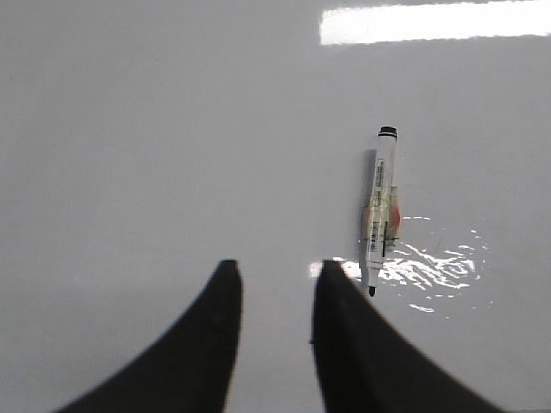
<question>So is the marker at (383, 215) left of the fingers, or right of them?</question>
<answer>right</answer>
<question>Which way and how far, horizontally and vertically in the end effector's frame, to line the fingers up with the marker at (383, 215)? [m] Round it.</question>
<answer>right by 0.09 m / down by 0.11 m</answer>
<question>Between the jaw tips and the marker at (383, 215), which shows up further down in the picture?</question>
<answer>the jaw tips</answer>
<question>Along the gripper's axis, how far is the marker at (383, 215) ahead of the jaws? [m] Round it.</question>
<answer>0.25 m</answer>
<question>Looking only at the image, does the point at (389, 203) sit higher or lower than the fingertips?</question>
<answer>higher</answer>
